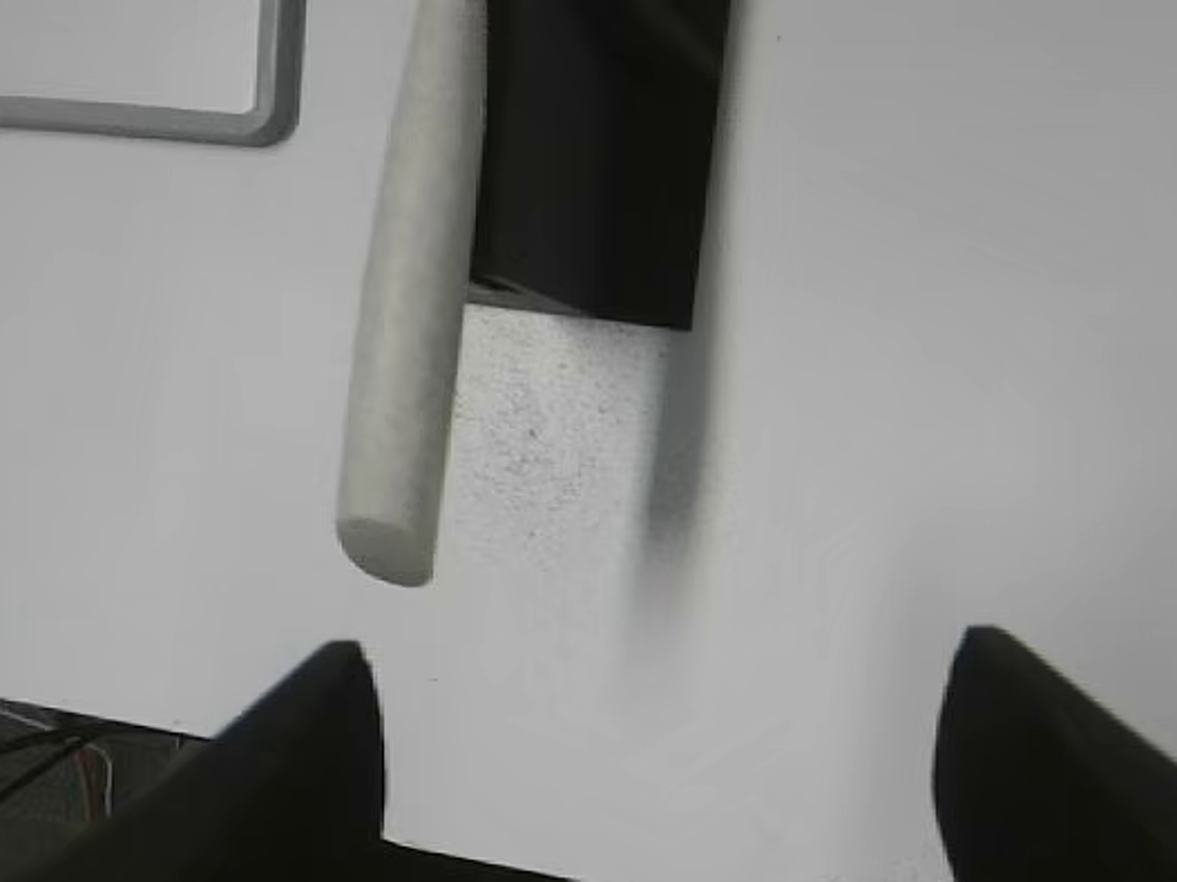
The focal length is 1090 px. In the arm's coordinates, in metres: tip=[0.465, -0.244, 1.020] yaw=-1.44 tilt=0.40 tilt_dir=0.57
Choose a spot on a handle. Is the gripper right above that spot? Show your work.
Handle: pixel (403, 291)
Going straight down, the gripper lands at: (777, 526)
Offset right in the image ≈ -0.064 m
Offset up in the image ≈ 0.059 m
Image right, in the arm's axes = (cos(yaw), sin(yaw)) = (cos(-1.44), sin(-1.44)) = (0.130, -0.991)
Image up, in the arm's axes = (-sin(yaw), cos(yaw)) = (0.991, 0.130)
Move = offset right · image right + offset up · image up = -0.064 · (0.130, -0.991) + 0.059 · (0.991, 0.130) = (0.050, 0.071) m
New position = tip + move = (0.465, -0.244) + (0.050, 0.071) = (0.515, -0.173) m
Length of the move = √(0.050² + 0.071²) = 0.087 m
Lined up (within 0.02 m)? 0.087 ≥ 0.02, so no
